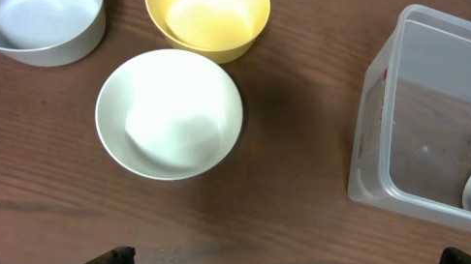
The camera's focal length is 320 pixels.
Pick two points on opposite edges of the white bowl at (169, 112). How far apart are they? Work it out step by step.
Real span ~ 12.1 cm
Opposite edges: (96, 114), (242, 114)
Span in the image = 242 - 96 = 146 px
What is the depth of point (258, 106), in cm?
33.5
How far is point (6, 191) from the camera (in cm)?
26.7
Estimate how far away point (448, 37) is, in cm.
30.1
